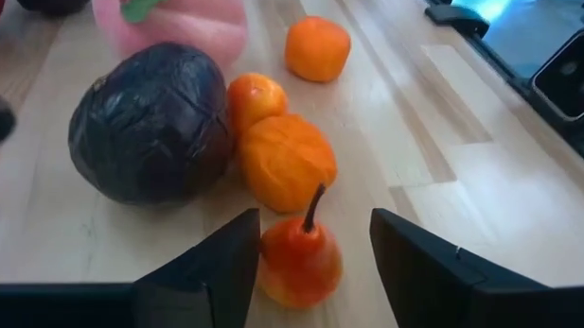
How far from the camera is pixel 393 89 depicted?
0.21m

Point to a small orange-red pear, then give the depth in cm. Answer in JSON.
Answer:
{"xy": [300, 262], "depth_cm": 9.9}

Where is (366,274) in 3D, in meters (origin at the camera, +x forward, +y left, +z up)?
(0.127, -0.031, -0.046)

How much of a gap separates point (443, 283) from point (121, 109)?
3.91 inches

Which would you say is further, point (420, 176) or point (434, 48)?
point (434, 48)

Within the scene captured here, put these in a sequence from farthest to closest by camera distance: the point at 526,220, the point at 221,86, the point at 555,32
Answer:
the point at 555,32 > the point at 526,220 > the point at 221,86

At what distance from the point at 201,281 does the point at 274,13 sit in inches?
9.94

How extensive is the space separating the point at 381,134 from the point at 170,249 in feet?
0.43

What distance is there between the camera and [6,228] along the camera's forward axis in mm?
118

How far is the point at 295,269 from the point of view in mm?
99

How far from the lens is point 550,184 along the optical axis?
0.581 feet

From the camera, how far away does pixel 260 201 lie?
135 mm

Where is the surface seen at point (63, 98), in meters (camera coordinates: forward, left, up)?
(0.165, 0.124, 0.035)

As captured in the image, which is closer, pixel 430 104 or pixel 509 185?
pixel 509 185

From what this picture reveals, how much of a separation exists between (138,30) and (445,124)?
182mm

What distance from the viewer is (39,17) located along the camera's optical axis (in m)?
0.21

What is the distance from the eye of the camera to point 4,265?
11.0cm

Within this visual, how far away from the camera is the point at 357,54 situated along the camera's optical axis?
0.780ft
